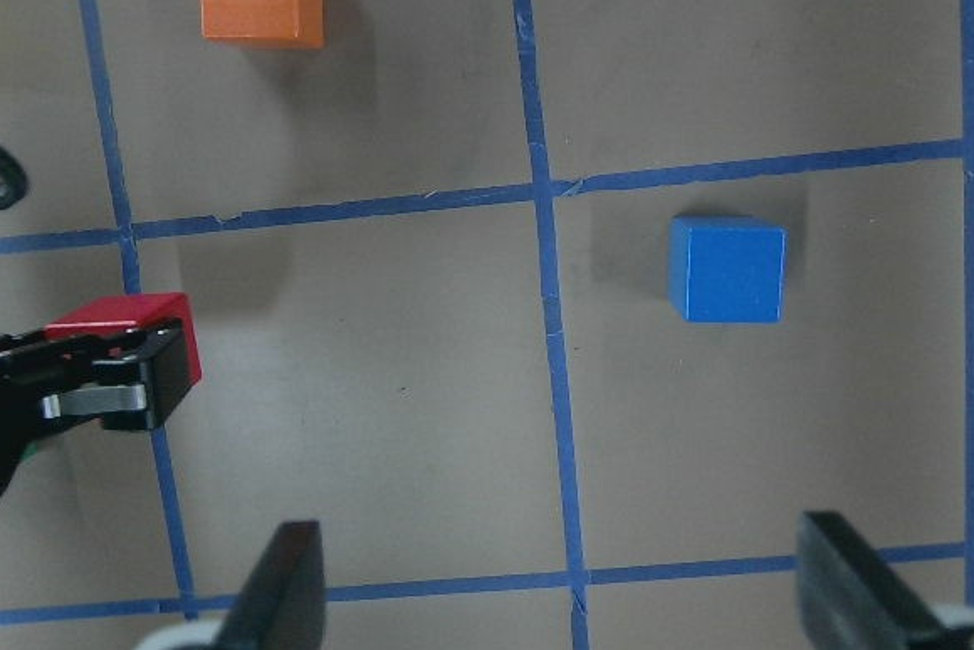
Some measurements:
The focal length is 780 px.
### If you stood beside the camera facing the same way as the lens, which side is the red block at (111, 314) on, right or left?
Left

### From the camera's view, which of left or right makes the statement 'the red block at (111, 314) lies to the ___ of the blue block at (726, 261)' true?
Left

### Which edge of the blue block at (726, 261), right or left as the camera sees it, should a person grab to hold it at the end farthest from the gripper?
Right

